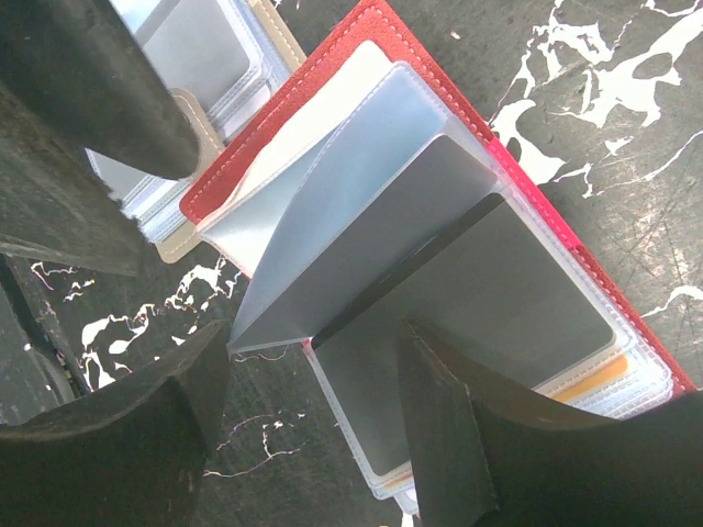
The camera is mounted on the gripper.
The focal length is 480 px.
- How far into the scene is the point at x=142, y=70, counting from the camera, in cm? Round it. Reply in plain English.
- The point at x=142, y=70 sits about 10 cm away.
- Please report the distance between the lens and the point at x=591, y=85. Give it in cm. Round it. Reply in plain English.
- Roughly 15 cm.
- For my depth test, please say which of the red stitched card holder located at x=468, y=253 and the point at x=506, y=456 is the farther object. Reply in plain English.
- The red stitched card holder located at x=468, y=253 is farther.
